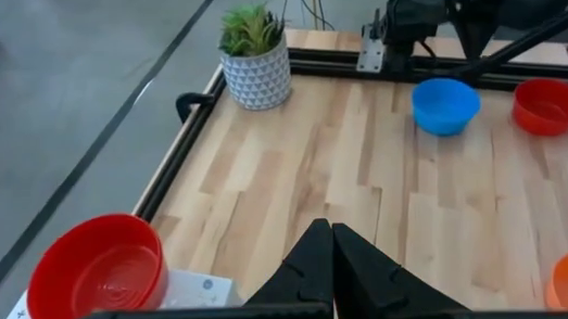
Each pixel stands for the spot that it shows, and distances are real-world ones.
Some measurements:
The straight-line distance between the spot at pixel (475, 47) and the spot at pixel (133, 75) is 236 centimeters.
As far as I can tell, the spot at pixel (352, 256) is 8 centimeters from the camera.
Measured from the camera, the closer of the spot at pixel (475, 47) and the spot at pixel (133, 75) is the spot at pixel (475, 47).
In the comparison between the spot at pixel (59, 136) and the spot at pixel (3, 259), the closer to the camera is the spot at pixel (3, 259).
